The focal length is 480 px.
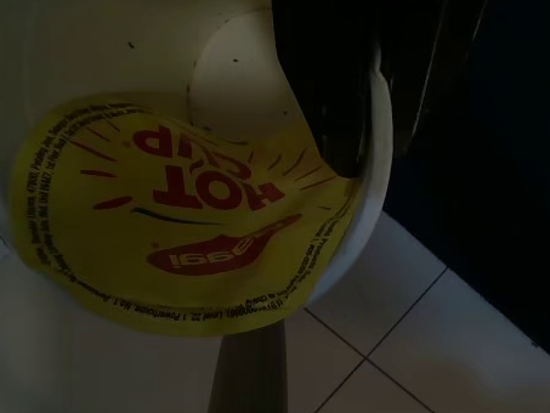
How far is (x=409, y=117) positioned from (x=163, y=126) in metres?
0.091

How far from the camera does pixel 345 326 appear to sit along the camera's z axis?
2.321 ft

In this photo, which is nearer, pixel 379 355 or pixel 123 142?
pixel 123 142

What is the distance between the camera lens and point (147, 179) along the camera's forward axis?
0.131m

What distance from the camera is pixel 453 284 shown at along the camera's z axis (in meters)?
0.673

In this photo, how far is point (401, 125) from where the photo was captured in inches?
3.01

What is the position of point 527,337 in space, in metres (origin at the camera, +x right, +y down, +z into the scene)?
(0.364, 0.188, 0.662)

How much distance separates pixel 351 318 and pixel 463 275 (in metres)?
0.174

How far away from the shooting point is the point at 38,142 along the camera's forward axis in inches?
4.25

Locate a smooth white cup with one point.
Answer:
(73, 46)

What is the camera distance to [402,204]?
2.202 ft

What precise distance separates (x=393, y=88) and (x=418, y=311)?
0.667 meters

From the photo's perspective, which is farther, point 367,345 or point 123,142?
point 367,345

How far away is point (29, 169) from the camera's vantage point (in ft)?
0.348

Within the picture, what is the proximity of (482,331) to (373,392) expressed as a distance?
187 mm

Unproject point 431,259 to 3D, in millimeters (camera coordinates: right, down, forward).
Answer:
(224, 75, 674)

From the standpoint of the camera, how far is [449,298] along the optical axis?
676 mm
